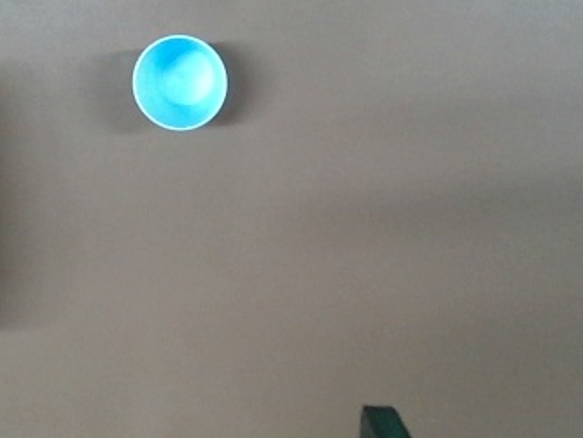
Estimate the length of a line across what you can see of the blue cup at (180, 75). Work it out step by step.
True size ≈ 8.0 cm
Edge pixels: (180, 35), (180, 130)
Apparent size = 130 - 35 = 95 px
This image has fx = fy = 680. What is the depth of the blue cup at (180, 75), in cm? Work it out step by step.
Depth = focal length × true size / apparent size = 680 × 8.0 / 95 = 57.3 cm
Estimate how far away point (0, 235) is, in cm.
67.0
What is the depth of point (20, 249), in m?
0.672
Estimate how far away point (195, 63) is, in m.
0.594
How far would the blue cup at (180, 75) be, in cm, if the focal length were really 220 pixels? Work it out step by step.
Depth = focal length × true size / apparent size = 220 × 8.0 / 95 = 18.5 cm
